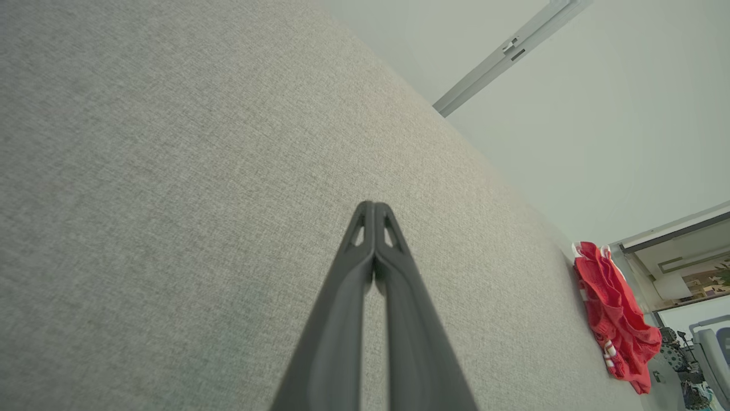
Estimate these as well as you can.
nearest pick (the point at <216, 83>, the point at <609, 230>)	the point at <216, 83>
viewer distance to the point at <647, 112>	68.5 centimetres
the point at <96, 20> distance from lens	14.8 centimetres
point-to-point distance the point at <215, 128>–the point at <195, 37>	7.6 centimetres
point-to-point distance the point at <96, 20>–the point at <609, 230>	138.7 centimetres
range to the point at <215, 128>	16.4 centimetres
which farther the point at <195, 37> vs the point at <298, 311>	the point at <195, 37>
